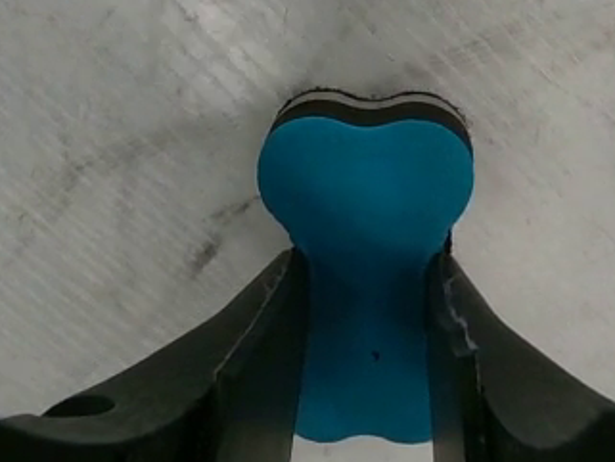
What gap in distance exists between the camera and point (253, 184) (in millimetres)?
170

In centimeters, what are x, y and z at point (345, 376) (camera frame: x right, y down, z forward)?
(0.8, 2.9, 15.3)

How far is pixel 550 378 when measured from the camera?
0.085m

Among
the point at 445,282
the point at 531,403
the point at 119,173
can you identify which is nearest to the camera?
the point at 531,403

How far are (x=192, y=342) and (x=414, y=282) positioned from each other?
5.4 centimetres

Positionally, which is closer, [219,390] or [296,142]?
[219,390]

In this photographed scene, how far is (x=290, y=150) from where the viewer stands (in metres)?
0.132

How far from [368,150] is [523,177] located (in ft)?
0.162

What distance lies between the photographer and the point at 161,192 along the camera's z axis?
173 millimetres

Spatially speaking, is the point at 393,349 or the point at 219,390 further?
the point at 393,349

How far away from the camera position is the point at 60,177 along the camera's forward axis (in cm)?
17.4

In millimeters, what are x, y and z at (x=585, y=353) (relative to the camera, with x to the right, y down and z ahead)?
(69, 31, 182)

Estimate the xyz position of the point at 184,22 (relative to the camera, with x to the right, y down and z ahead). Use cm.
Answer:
(-2.5, -4.3, 15.5)

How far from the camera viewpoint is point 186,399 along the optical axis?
8.0 centimetres

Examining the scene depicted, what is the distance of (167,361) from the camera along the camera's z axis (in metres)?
0.095

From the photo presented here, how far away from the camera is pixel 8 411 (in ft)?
0.682

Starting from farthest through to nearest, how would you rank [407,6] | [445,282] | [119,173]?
1. [119,173]
2. [407,6]
3. [445,282]

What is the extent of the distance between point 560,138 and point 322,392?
0.073m

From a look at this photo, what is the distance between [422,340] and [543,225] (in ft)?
0.142

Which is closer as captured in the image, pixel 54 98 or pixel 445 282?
pixel 445 282

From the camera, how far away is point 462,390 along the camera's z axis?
0.092 metres

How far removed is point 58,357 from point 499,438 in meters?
0.154

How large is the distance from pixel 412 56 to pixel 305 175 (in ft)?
0.129
